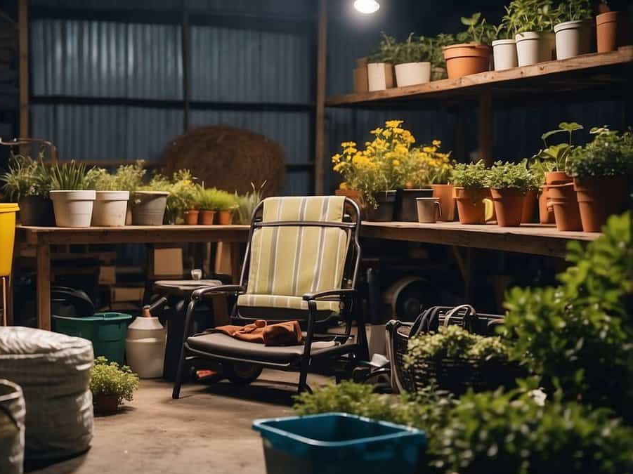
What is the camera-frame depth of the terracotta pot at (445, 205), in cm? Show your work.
Edge pixels: (442, 184), (447, 222)
Real size across the line of sight ~ 25.2 cm
Size in pixels = sqrt((447 - 442)**2 + (222 - 184)**2) = 38 px
Focal length ~ 920 px
Distance from the camera = focal length * real size / size in pixels = 920 * 25.2 / 38 = 610.1 cm
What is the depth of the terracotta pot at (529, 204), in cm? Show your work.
Edge pixels: (532, 189), (527, 223)
Real size across the line of sight ~ 19.5 cm
Size in pixels = sqrt((532 - 527)**2 + (223 - 189)**2) = 34 px
Distance from the camera = focal length * real size / size in pixels = 920 * 19.5 / 34 = 527.6 cm
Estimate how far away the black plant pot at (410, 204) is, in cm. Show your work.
Edge pixels: (396, 196), (432, 196)
Real size across the line of sight ~ 24.1 cm
Size in pixels = 432 - 396 = 36 px
Distance from the camera = focal length * real size / size in pixels = 920 * 24.1 / 36 = 615.9 cm
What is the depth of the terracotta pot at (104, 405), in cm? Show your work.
Edge pixels: (93, 404), (120, 404)
Real size across the line of sight ~ 14.3 cm
Size in pixels = 120 - 93 = 27 px
Distance from the camera = focal length * real size / size in pixels = 920 * 14.3 / 27 = 487.3 cm
